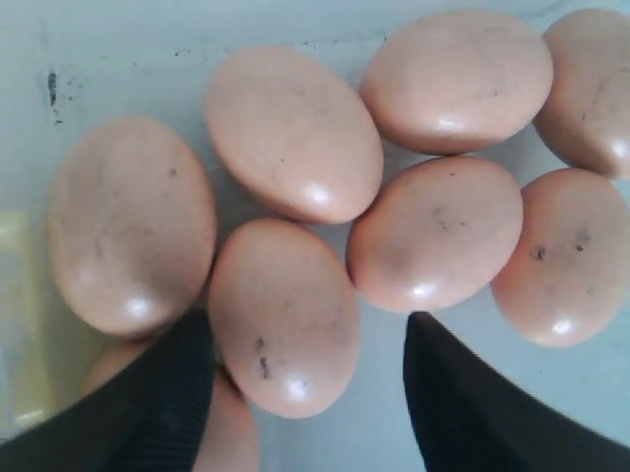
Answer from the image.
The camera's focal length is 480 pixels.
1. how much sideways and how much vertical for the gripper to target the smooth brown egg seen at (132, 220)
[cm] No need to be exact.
Roughly 4cm to the left and 3cm up.
